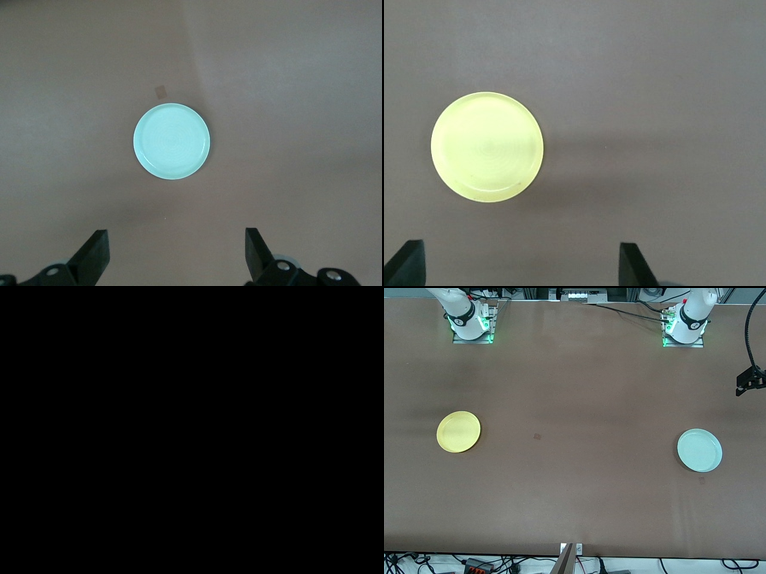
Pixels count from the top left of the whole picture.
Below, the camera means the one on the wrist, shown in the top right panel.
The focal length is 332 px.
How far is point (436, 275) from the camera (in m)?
0.59
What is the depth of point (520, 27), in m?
0.54
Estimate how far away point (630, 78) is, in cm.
54.8
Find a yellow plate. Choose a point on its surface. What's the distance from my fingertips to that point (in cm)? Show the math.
Where the fingertips would meet: at (525, 249), depth: about 16.4 cm
Yellow plate: at (487, 147), depth: about 55.9 cm
Forward = object depth - fingertip depth = 55.9 - 16.4 = 39.5 cm
Right of the fingertips: about -8.9 cm
Down from the fingertips: about -3.0 cm
Distance = sqrt(forward^2 + right^2 + down^2) = sqrt(39.5^2 + (-8.9)^2 + (-3.0)^2) = 40.6 cm
